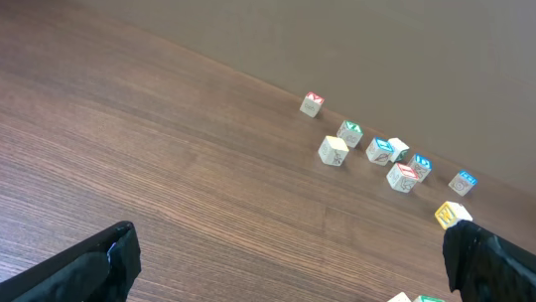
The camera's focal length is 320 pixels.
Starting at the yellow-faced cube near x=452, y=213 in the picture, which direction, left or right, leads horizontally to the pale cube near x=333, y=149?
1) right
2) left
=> 2
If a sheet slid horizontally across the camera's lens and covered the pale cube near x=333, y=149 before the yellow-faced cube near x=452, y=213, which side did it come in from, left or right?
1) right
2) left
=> 2
